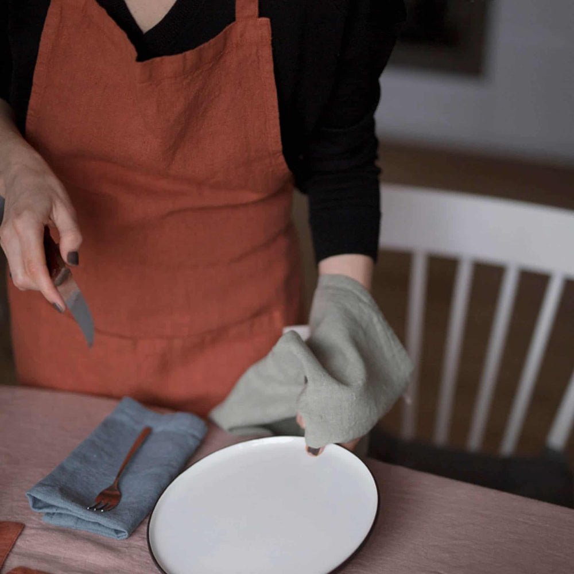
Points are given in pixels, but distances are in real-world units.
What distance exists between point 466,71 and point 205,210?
2.93m

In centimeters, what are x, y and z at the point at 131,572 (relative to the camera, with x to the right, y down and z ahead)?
(-13, 25, 57)

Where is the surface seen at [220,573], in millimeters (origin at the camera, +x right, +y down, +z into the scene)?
(-56, 239, 548)

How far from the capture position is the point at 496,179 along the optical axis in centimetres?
317

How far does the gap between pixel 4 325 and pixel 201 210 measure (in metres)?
1.70

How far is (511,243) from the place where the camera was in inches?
40.5

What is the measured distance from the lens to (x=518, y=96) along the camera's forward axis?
325 centimetres

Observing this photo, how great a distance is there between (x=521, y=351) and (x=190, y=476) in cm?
170

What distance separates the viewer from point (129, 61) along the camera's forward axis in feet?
2.17

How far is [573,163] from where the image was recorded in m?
3.26

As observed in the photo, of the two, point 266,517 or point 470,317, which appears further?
point 470,317

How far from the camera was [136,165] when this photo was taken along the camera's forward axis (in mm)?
719

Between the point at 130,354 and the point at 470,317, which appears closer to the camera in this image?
the point at 130,354

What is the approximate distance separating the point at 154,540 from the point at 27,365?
40 centimetres

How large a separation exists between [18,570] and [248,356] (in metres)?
0.38

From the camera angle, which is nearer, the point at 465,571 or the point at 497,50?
the point at 465,571

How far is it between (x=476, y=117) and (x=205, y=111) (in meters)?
2.97

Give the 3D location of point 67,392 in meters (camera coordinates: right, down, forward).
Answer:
(-0.27, 0.13, 0.82)

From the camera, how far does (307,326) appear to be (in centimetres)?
81

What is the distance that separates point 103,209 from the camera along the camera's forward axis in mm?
758

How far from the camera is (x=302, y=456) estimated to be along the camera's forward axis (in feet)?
2.17

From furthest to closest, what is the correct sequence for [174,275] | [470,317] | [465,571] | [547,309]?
1. [470,317]
2. [547,309]
3. [174,275]
4. [465,571]

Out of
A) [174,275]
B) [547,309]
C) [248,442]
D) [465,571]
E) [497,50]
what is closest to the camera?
[465,571]
